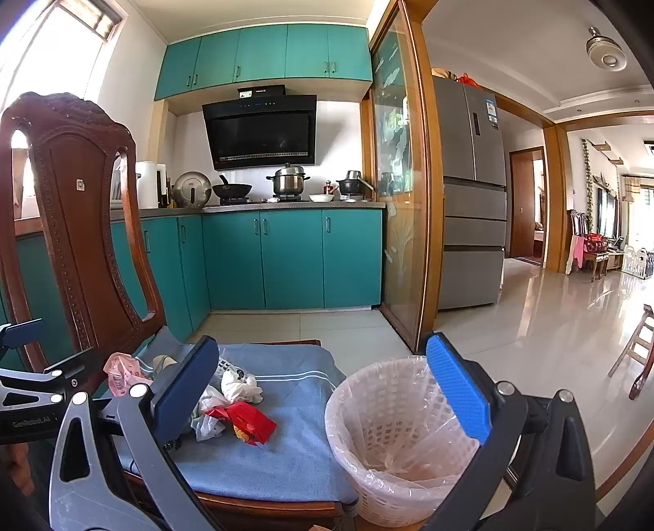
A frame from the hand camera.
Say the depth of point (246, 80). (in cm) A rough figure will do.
Around 150 centimeters.
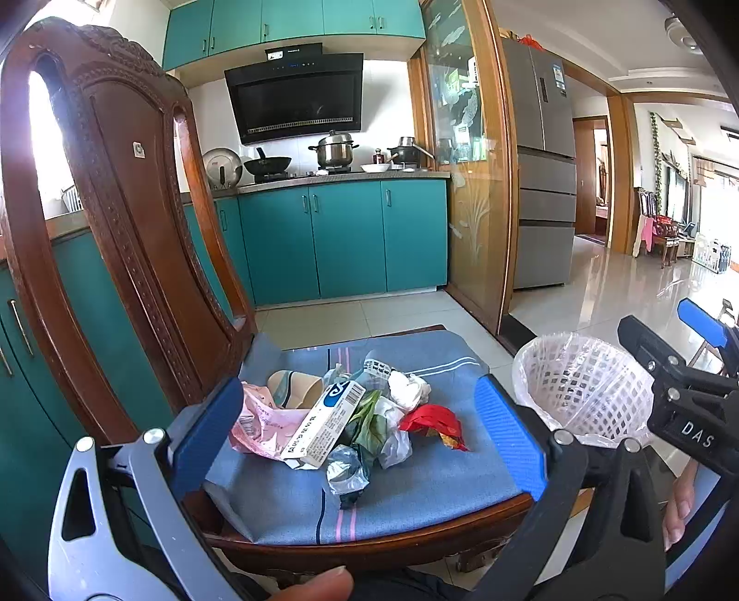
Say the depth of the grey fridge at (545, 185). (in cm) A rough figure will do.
Around 151 centimeters.
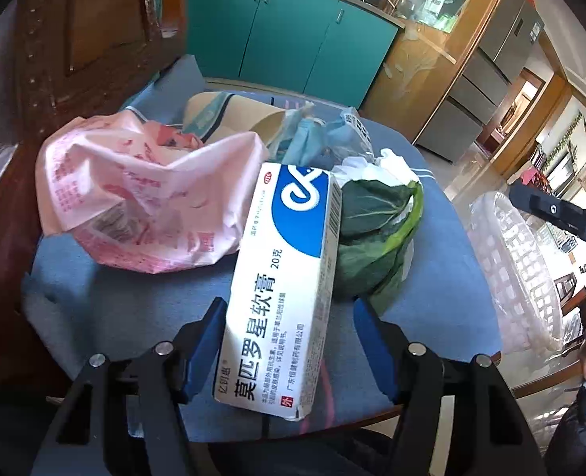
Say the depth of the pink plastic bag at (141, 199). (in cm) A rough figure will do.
Around 9 centimeters.
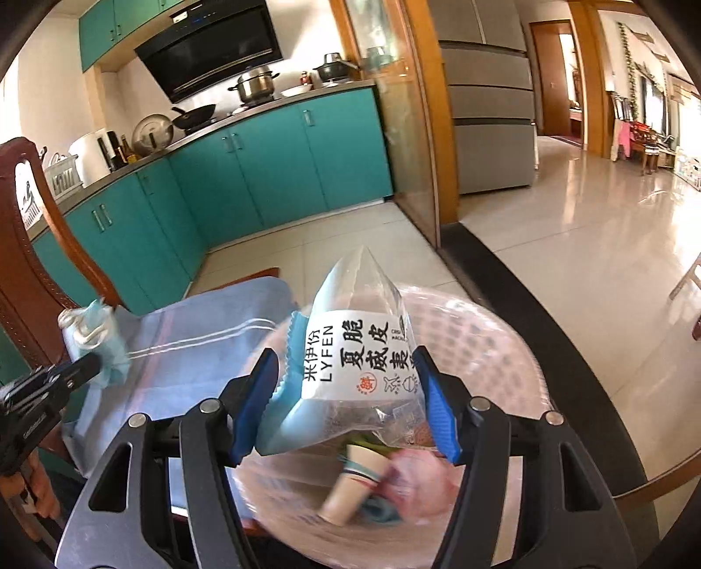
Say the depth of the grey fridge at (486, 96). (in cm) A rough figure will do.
Around 114 centimeters.
